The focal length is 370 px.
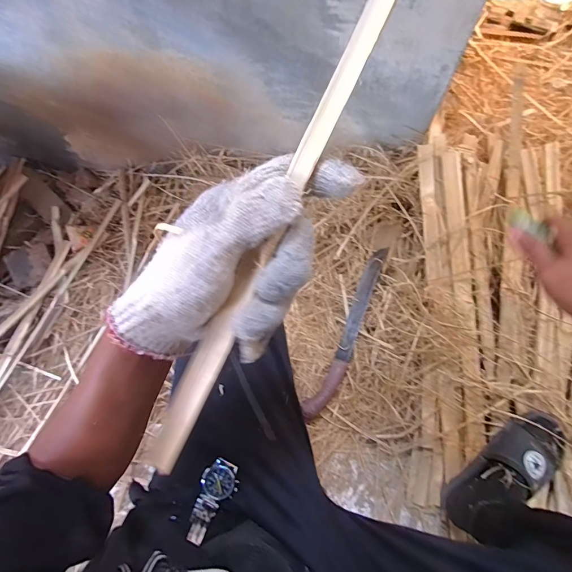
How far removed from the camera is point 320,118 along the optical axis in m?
0.204

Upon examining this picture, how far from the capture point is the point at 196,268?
196mm

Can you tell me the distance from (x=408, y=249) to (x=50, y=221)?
958mm

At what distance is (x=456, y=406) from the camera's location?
74.4 cm

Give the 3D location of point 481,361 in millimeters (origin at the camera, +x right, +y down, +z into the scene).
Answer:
(400, 154, 766)

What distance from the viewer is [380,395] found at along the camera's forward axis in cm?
77.7

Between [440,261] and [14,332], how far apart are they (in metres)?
0.986

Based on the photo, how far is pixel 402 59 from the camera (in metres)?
0.758

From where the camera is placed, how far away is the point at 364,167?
95.9cm

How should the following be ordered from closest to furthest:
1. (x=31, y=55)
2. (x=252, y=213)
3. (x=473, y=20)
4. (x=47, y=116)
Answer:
(x=252, y=213), (x=473, y=20), (x=31, y=55), (x=47, y=116)

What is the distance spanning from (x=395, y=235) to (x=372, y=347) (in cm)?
29.0

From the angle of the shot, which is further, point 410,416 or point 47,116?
point 47,116

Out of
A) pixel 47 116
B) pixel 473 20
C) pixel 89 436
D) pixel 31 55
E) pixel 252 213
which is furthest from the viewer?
pixel 47 116

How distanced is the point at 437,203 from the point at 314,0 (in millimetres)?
454

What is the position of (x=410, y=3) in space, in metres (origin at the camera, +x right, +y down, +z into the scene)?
(0.217, -0.495, 0.655)

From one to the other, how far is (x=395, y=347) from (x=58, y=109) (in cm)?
94.9

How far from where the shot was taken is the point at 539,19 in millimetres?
1329

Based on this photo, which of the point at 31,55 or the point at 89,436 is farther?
the point at 31,55

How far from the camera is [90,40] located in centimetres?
72.5

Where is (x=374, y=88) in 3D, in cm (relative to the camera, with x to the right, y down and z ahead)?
(19.3, -43.0, 81.5)

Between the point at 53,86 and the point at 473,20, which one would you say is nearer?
the point at 473,20

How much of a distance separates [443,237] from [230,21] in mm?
592

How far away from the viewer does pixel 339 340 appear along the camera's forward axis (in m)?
0.814
